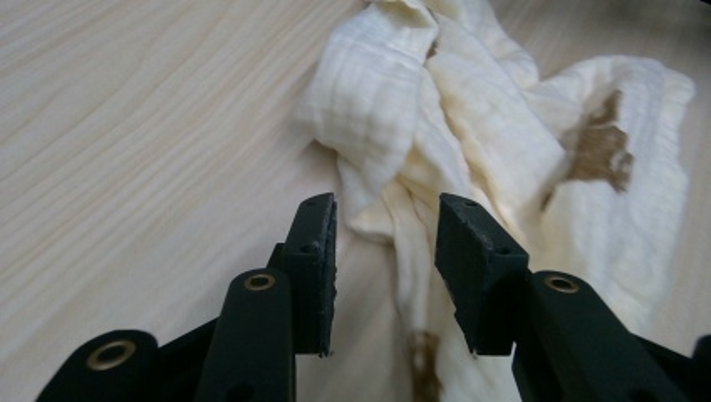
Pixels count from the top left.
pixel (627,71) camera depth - 18.3cm
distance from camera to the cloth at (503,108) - 14.7cm
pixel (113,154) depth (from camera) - 15.8cm
